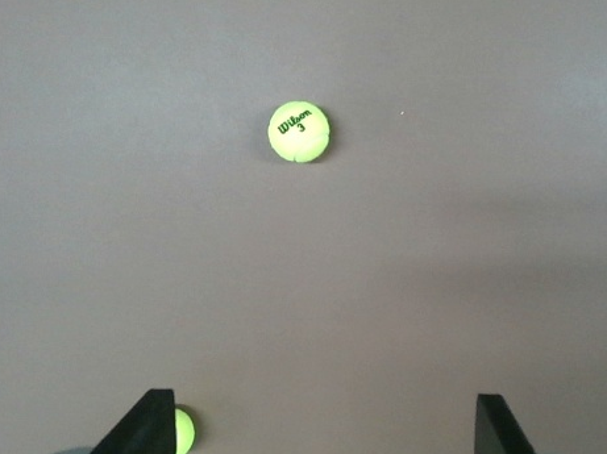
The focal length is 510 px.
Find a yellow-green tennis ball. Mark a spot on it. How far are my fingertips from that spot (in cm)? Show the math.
Where the fingertips would meet: pixel (326, 422), depth ≈ 16.4 cm
Yellow-green tennis ball: pixel (299, 130), depth ≈ 55.5 cm
Ahead = object depth - fingertip depth = 55.5 - 16.4 = 39.1 cm
Right of the fingertips ≈ -5.3 cm
Down from the fingertips ≈ -16.9 cm
Straight-line distance = √(ahead² + right² + down²) = √(39.1² + (-5.3)² + (-16.9)²) = 42.9 cm
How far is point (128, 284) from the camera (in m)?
0.649
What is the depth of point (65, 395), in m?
0.676
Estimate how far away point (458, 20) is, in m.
0.592
